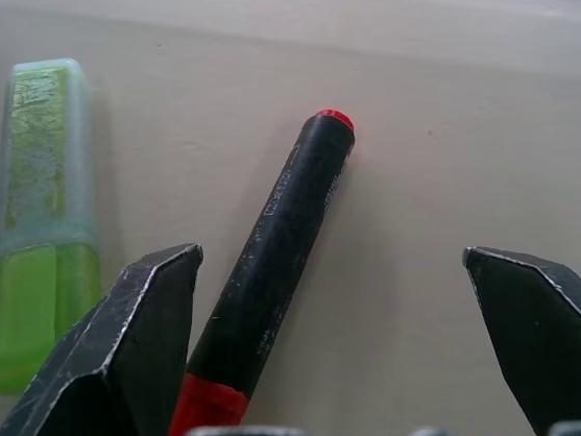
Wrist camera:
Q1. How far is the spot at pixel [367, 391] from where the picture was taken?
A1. I'd estimate 0.119 metres.

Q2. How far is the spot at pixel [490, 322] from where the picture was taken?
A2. I'd estimate 0.089 metres.

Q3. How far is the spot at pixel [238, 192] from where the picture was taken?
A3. I'd estimate 0.149 metres.

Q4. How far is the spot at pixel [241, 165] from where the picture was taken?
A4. I'd estimate 0.154 metres.

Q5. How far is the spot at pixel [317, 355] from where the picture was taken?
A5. I'd estimate 0.125 metres.

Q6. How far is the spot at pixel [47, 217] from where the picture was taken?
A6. I'd estimate 0.124 metres.

